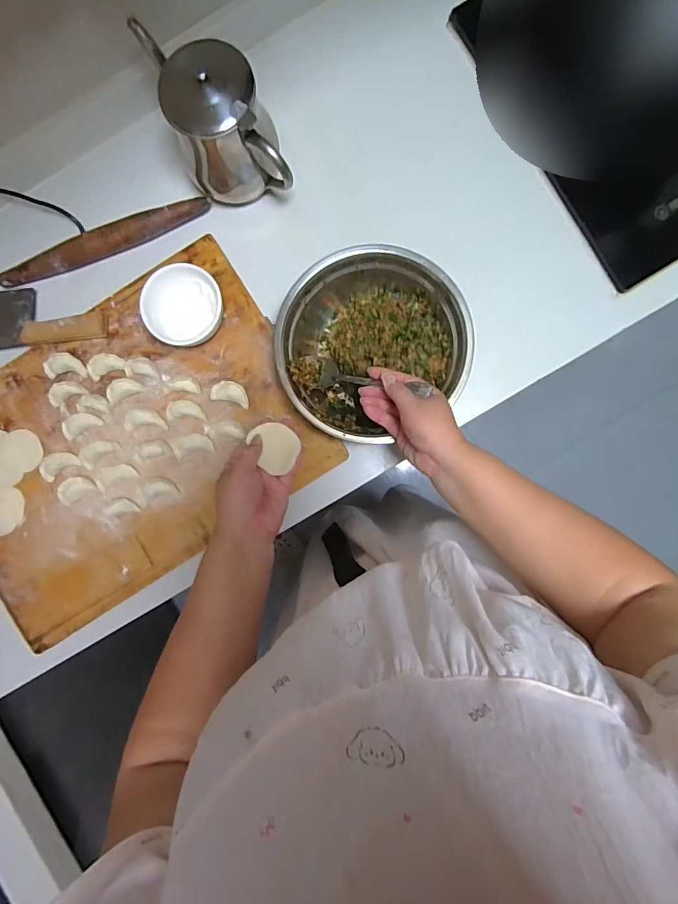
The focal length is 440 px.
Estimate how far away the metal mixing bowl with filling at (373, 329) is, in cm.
55.3
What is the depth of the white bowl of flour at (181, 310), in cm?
55.6
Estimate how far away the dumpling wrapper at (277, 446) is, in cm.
48.1
